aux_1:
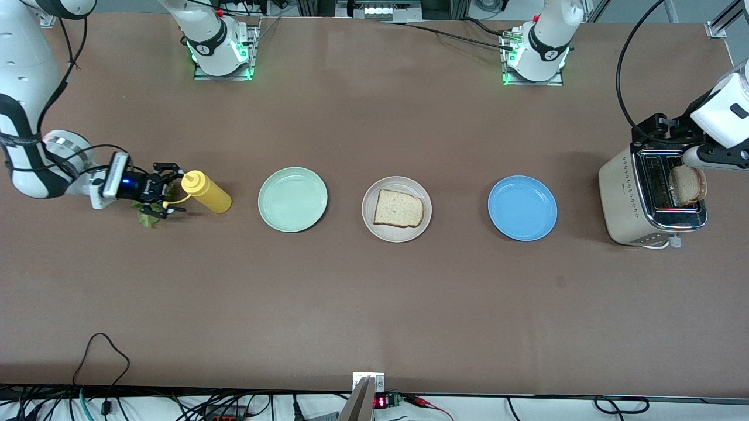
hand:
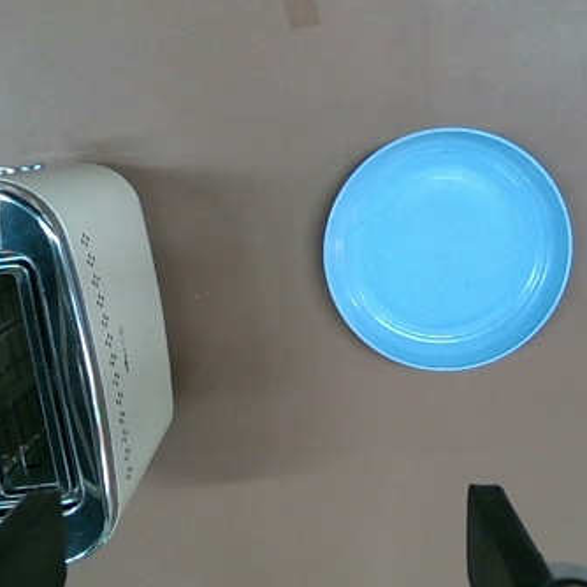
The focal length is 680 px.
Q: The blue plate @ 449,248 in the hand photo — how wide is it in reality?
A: 200 mm
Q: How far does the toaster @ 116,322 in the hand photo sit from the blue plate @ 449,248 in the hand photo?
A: 270 mm
